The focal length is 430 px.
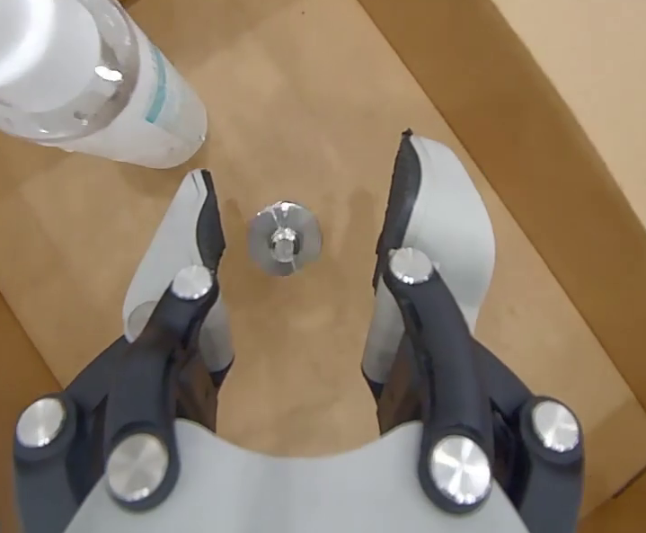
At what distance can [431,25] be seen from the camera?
146 millimetres

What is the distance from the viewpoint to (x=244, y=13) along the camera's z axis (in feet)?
0.57

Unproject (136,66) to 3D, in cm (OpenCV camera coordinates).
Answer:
(-4.6, -4.8, 9.6)

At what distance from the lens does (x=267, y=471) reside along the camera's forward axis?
0.211ft

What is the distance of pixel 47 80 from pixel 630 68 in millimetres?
169

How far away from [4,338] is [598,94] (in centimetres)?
23.7

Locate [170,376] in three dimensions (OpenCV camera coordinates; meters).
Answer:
(-0.025, 0.018, 0.076)

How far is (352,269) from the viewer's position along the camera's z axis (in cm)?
19.3

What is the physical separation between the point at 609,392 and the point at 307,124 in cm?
18.4

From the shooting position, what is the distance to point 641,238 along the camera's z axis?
13.4cm

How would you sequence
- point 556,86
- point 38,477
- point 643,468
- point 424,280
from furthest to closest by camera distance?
point 643,468
point 556,86
point 424,280
point 38,477

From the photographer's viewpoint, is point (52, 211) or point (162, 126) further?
point (52, 211)

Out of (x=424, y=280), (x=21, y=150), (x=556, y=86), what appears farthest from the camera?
(x=21, y=150)

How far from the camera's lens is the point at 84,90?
0.09 metres

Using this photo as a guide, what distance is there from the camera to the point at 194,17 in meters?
0.17

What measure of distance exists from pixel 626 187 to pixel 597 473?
0.15 meters

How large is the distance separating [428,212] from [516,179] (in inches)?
3.57

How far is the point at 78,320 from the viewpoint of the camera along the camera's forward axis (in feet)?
0.62

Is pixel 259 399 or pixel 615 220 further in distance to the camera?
pixel 259 399

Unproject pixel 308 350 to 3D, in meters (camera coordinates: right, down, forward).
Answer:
(-0.007, 0.035, 0.197)

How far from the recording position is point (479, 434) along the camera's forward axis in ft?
0.22

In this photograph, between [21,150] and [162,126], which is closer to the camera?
[162,126]

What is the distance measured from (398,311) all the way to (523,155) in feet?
0.34
